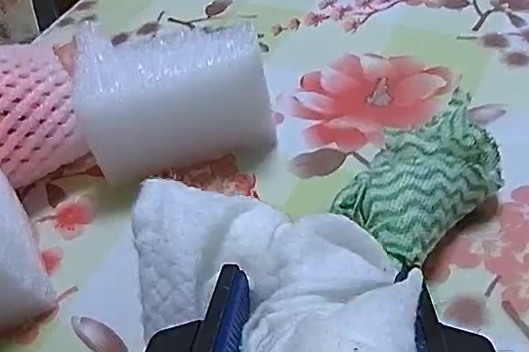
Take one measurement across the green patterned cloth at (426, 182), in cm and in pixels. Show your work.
Real size: about 4.2 cm
Edge pixels: (384, 137), (460, 218)
Size in the image = sqrt((460 - 384)^2 + (218 - 137)^2) = 111 px
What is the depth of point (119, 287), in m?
0.223
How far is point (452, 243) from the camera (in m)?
0.220
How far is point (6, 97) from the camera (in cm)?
24.2
